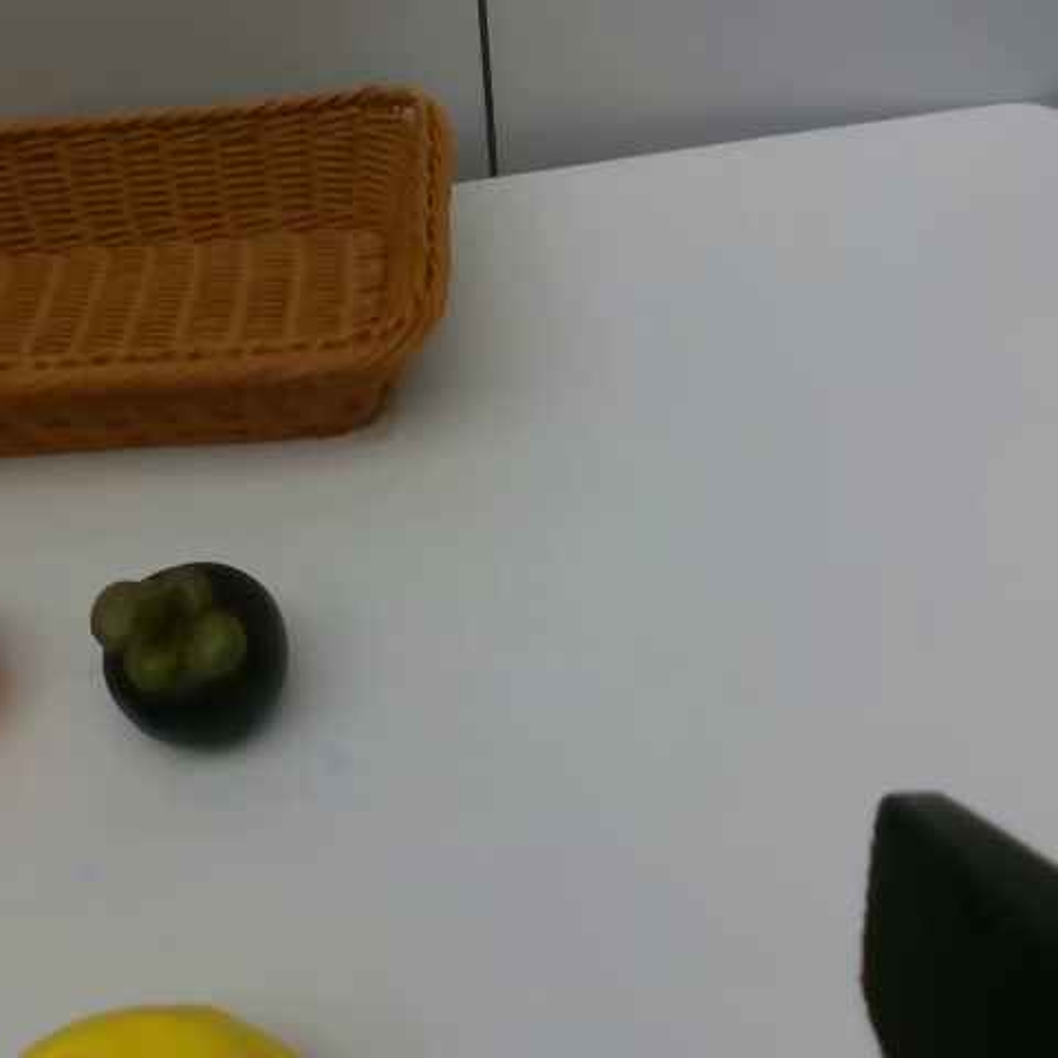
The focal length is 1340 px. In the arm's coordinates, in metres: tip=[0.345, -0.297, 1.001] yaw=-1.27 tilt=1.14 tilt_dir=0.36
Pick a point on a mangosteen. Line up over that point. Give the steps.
Mangosteen: at (192, 651)
Going straight down, the gripper lands: below the picture
Error right in the picture ≈ -0.072 m
Error up in the picture ≈ 0.197 m
Picture right, in the arm's axes = (cos(yaw), sin(yaw)) = (cos(-1.27), sin(-1.27)) = (0.296, -0.955)
Picture up, in the arm's axes = (-sin(yaw), cos(yaw)) = (0.955, 0.296)
Move = error right · picture right + error up · picture up = -0.072 · (0.296, -0.955) + 0.197 · (0.955, 0.296) = (0.167, 0.127) m
Goal = tip + move = (0.345, -0.297) + (0.167, 0.127) = (0.512, -0.170) m
Distance to move = √(0.167² + 0.127²) = 0.210 m
Lined up before the move (within 0.02 m)? 0.210 ≥ 0.02, so no
